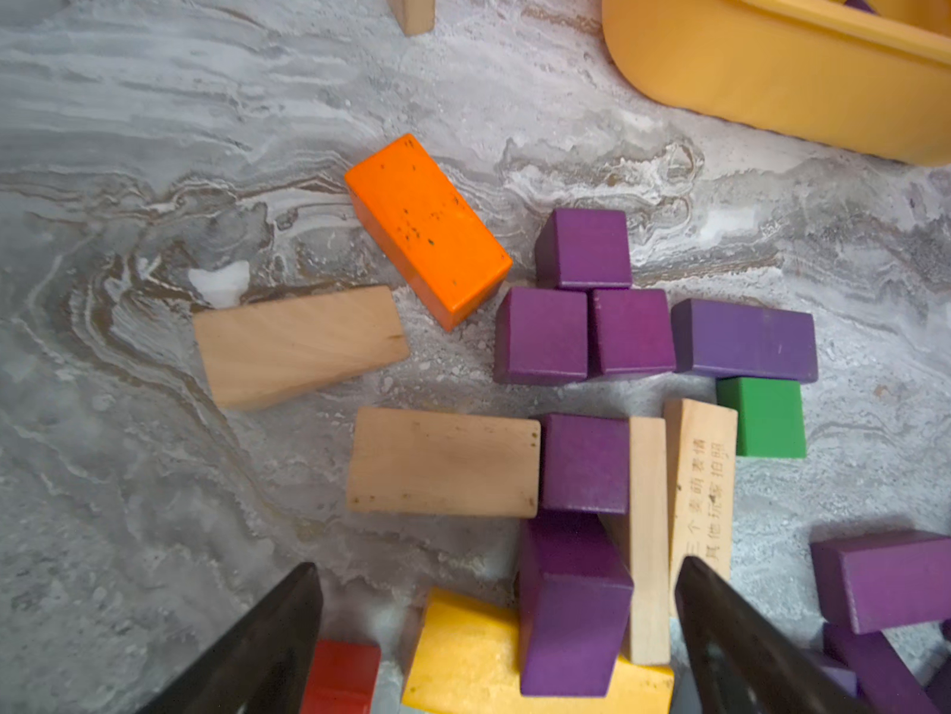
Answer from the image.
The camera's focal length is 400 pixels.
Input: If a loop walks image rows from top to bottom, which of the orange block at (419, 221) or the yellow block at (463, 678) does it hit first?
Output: The orange block
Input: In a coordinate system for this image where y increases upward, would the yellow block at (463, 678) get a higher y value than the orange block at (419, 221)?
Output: No
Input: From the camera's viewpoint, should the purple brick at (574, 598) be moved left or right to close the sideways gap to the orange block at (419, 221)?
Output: Left
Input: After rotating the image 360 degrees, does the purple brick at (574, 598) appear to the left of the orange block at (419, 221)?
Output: No
